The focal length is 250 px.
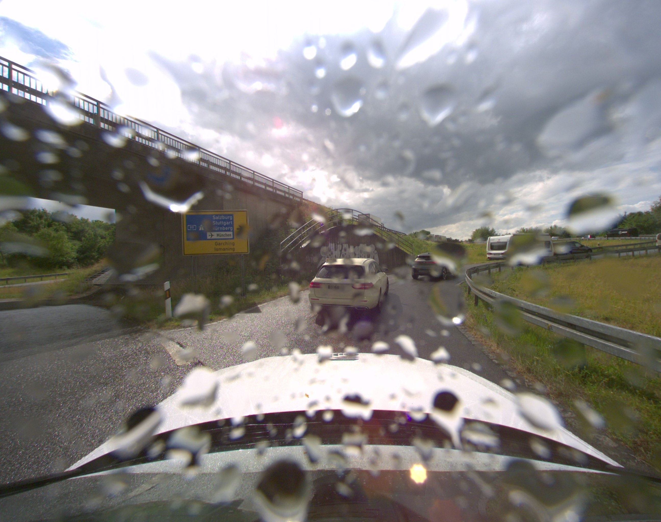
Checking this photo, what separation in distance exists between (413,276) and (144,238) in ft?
62.1

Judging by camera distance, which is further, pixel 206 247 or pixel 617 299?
pixel 206 247

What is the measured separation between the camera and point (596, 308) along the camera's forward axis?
21.5 feet

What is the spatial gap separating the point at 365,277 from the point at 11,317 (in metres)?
11.1

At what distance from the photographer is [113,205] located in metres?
16.5

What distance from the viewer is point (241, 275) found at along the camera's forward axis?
13037mm

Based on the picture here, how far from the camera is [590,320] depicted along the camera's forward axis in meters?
5.55

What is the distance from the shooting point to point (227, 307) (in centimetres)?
820

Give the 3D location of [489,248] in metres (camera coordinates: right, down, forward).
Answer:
(14.09, -0.99, 22.58)

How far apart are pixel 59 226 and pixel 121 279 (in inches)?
2792

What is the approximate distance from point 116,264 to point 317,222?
56.6 feet

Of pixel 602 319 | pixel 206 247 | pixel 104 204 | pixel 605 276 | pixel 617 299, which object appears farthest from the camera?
pixel 104 204

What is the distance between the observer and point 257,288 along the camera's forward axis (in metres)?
10.6

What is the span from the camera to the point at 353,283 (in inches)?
234

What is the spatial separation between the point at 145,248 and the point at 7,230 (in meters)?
42.0

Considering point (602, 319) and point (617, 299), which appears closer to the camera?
point (602, 319)

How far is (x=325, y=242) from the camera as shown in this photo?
16766 mm

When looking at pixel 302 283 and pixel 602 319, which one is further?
pixel 302 283

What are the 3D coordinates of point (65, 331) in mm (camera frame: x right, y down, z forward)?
(-6288, 1667, 5764)

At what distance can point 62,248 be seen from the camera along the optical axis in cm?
4014

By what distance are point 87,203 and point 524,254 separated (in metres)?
32.7

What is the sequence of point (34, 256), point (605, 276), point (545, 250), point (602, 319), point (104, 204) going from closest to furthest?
point (602, 319), point (605, 276), point (104, 204), point (545, 250), point (34, 256)

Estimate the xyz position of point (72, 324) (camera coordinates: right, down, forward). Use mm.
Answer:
(-7033, 1719, 6616)
